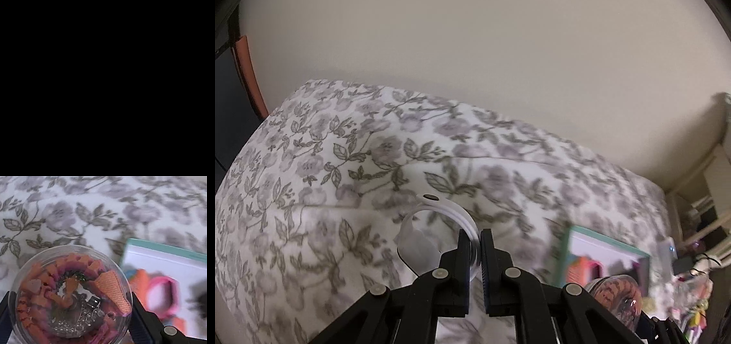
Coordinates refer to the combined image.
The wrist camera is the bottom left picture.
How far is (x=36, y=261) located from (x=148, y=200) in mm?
301

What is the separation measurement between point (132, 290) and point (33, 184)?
329 mm

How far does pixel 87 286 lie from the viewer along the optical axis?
0.096 metres

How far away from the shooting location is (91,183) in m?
0.375

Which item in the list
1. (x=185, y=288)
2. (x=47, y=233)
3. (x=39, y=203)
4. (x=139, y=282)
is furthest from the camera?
(x=39, y=203)

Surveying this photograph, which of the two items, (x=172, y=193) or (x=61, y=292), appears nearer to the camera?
(x=61, y=292)

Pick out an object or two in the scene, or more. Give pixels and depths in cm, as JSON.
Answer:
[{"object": "teal-edged box", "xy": [181, 257], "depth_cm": 27.2}]

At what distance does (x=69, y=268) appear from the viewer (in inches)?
3.92

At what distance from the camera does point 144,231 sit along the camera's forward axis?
31.2 cm

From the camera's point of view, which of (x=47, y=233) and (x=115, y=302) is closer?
(x=115, y=302)

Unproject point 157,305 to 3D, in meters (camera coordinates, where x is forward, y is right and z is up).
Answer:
(0.248, 0.078, -0.064)

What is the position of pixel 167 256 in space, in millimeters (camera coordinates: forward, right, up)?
(278, 101, 3)

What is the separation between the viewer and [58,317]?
0.299 ft

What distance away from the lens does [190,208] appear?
339 millimetres

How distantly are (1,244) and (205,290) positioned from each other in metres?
0.360

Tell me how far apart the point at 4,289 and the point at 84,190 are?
0.826 ft

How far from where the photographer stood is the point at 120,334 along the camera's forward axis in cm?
9.1

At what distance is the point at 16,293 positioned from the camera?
3.78 inches
